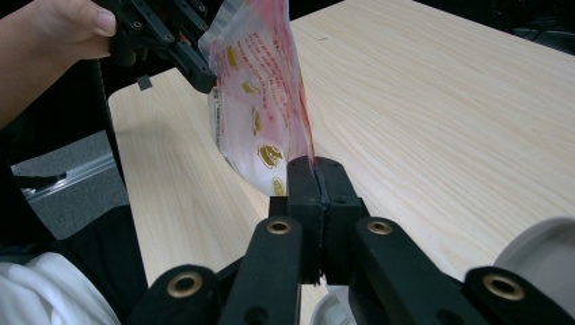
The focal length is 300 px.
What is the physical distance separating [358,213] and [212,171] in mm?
297

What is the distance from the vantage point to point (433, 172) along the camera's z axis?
0.31m

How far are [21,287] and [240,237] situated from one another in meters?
0.23

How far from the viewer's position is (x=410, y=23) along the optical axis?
51.4 centimetres

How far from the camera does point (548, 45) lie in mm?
1406

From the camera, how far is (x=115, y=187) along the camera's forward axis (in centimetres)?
120.3

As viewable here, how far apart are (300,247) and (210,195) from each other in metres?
0.28

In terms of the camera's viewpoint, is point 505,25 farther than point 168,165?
Yes

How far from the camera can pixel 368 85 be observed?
1.372ft

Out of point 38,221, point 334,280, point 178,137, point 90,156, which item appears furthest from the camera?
point 90,156

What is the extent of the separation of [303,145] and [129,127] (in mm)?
402

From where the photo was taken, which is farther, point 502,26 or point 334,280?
point 502,26

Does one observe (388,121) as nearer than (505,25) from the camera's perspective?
Yes

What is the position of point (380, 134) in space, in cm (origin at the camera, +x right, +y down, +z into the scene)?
(11.3, -3.5, 35.4)

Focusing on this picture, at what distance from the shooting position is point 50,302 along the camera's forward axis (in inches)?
11.60

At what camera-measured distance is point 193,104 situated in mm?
448

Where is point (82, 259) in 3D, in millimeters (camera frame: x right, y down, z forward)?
(-259, 121, 369)

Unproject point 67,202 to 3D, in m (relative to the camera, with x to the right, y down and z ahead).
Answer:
(-0.895, 0.159, 1.192)

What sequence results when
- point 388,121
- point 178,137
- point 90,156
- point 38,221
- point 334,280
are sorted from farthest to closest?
point 90,156 > point 38,221 > point 178,137 > point 388,121 > point 334,280

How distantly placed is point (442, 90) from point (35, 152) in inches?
59.82

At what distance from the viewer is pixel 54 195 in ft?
4.00

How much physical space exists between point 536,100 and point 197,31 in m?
0.40

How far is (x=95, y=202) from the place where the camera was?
1172 mm
